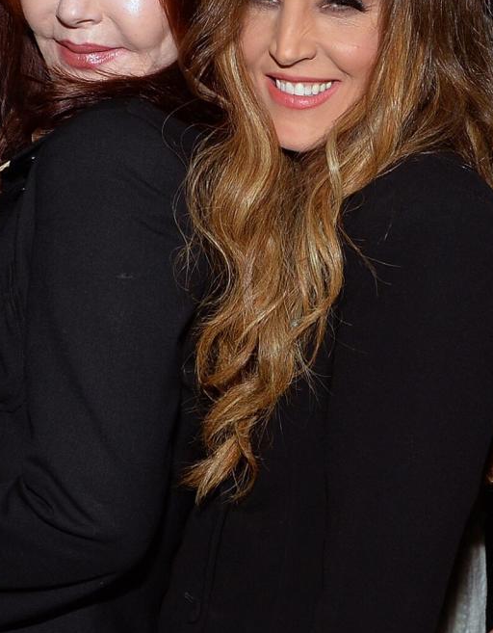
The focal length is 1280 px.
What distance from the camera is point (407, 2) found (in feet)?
4.05

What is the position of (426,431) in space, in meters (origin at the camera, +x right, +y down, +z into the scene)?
(0.16, 0.10, 1.12)

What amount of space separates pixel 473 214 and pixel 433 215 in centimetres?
4

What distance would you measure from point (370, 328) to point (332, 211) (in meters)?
0.13

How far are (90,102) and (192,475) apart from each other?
1.31ft

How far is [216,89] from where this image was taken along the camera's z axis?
1.35 meters

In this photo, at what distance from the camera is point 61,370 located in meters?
1.14

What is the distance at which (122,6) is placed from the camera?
1340 mm

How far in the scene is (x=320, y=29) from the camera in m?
1.26

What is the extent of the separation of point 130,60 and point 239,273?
0.30 meters

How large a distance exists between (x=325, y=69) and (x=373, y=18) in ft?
0.22

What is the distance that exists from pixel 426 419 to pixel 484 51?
41 centimetres

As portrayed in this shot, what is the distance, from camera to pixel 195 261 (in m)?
1.19

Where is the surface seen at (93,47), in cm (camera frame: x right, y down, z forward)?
(-16, -29, 136)

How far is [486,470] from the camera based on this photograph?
1504 millimetres

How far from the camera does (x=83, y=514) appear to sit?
1140 mm

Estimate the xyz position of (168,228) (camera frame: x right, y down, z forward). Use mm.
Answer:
(-71, -81, 1174)

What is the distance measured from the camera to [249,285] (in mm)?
1222
